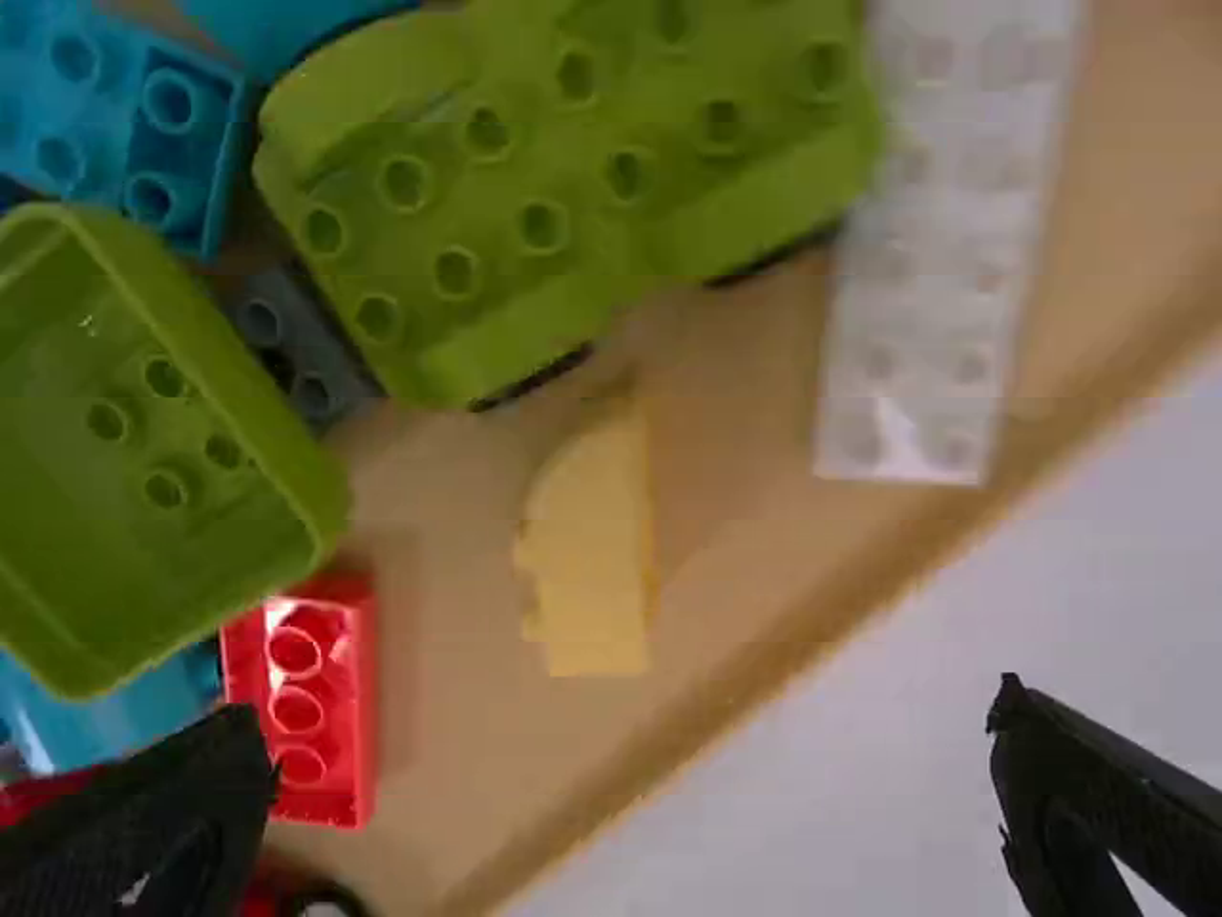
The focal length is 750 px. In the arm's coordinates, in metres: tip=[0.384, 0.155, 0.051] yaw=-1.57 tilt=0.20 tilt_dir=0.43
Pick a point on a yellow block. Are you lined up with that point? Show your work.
Yellow block: pixel (594, 543)
Where the gripper would land: (650, 586)
Error right in the picture ~ -0.010 m
Error up in the picture ~ 0.009 m
Picture right, in the arm's axes = (cos(yaw), sin(yaw)) = (cos(-1.57), sin(-1.57)) = (0.001, -1.000)
Picture up, in the arm's axes = (-sin(yaw), cos(yaw)) = (1.000, 0.001)
Move = error right * picture right + error up * picture up = -0.010 * (0.001, -1.000) + 0.009 * (1.000, 0.001) = (0.009, 0.010) m
Target = tip + move = (0.384, 0.155) + (0.009, 0.010) = (0.393, 0.165) m
Length of the move = sqrt(0.009**2 + 0.010**2) = 0.013 m
Lined up (within 0.02 m)? 0.013 < 0.02, so yes
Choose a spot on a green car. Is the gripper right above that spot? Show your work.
Green car: pixel (552, 172)
Where the gripper would land: (650, 586)
Error right in the picture ~ -0.016 m
Error up in the picture ~ 0.072 m
Picture right, in the arm's axes = (cos(yaw), sin(yaw)) = (cos(-1.57), sin(-1.57)) = (0.001, -1.000)
Picture up, in the arm's axes = (-sin(yaw), cos(yaw)) = (1.000, 0.001)
Move = error right * picture right + error up * picture up = -0.016 * (0.001, -1.000) + 0.072 * (1.000, 0.001) = (0.072, 0.016) m
Target = tip + move = (0.384, 0.155) + (0.072, 0.016) = (0.456, 0.171) m
Length of the move = sqrt(0.072**2 + 0.016**2) = 0.074 m
Lined up (within 0.02 m)? 0.074 >= 0.02, so no
